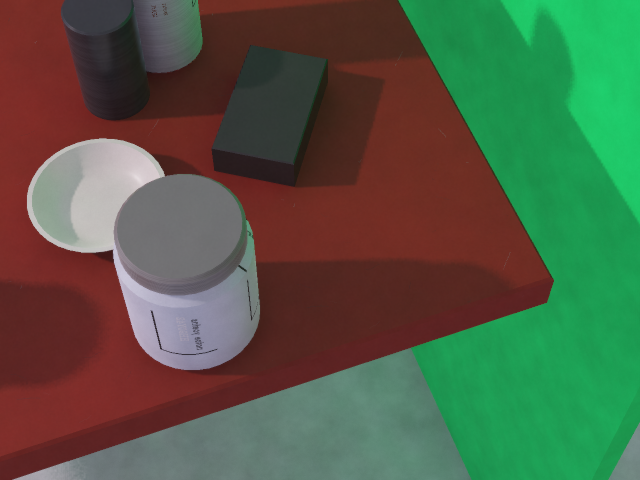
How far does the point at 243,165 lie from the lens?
70.9cm

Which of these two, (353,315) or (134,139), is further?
(134,139)

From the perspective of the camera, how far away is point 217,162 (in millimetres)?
713

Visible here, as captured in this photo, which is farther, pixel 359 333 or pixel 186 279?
pixel 359 333

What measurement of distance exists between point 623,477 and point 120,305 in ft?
2.979

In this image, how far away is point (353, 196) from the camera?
71.1 centimetres

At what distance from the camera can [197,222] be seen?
0.587m

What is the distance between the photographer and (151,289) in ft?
1.899

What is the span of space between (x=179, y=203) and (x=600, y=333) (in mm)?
426

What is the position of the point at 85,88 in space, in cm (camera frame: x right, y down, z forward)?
(-14.6, -9.4, 72.5)

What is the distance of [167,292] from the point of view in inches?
22.70

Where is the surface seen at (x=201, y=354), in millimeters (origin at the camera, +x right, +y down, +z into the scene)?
(-64, 61, 626)

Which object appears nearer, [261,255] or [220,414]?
[261,255]

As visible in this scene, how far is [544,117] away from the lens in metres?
0.876

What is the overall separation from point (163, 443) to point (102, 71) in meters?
0.804

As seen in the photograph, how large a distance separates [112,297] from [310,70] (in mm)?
191

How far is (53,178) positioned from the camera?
70.5 cm
